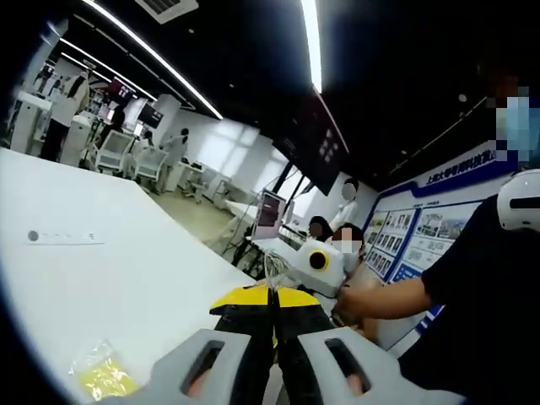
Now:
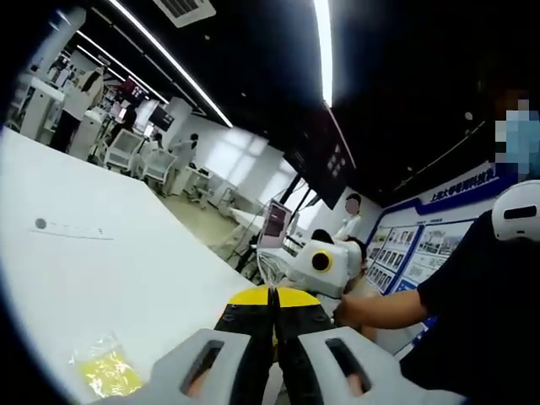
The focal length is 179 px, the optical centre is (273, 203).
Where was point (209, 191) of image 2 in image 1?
[204, 185]
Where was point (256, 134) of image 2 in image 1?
[246, 124]
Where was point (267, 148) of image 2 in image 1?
[258, 137]
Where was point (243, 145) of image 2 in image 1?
[234, 136]
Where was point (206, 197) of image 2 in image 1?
[200, 191]
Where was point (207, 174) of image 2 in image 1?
[200, 168]
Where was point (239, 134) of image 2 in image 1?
[229, 125]
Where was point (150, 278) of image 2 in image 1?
[145, 279]
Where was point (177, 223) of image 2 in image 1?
[170, 220]
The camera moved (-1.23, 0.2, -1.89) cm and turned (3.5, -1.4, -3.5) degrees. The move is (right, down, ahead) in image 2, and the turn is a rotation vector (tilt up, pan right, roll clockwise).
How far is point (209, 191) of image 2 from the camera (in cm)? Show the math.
Match in image 1: (204, 185)
Lens distortion: small
Without the rotation = (204, 185) rotated by (-3.5, 1.4, 3.5) degrees = (210, 192)
Shift in x = 210 - 209 = 1 px, too small to triangulate
Estimated depth ≈ 476.9 cm
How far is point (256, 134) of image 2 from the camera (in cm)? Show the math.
Match in image 1: (246, 124)
Lens distortion: small
Without the rotation = (246, 124) rotated by (-3.5, 1.4, 3.5) degrees = (255, 136)
Shift in y = 136 - 134 = 2 px, too small to triangulate
Estimated depth ≈ 524.1 cm
